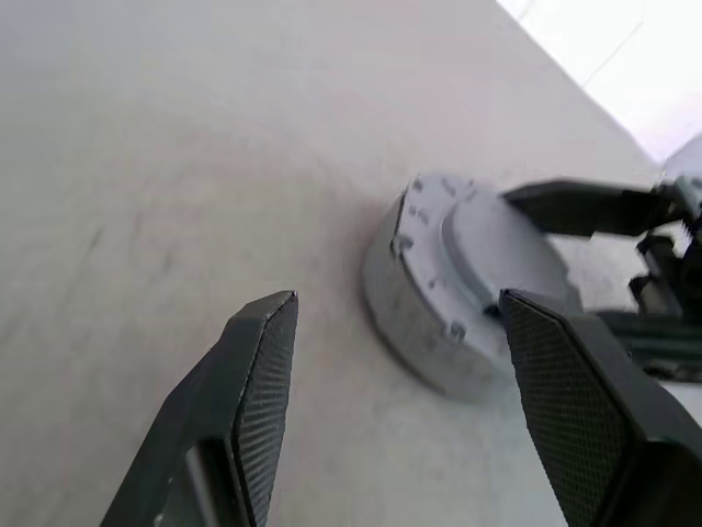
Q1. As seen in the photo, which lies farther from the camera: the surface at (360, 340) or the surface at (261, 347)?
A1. The surface at (360, 340).

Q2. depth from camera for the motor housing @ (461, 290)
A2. Approximately 15.0 cm.

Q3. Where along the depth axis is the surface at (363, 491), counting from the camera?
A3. Approximately 12.9 cm.

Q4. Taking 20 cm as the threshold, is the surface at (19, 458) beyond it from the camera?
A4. Nope.

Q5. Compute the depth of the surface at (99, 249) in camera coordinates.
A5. Approximately 13.2 cm.

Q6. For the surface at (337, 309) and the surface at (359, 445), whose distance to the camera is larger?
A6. The surface at (337, 309).

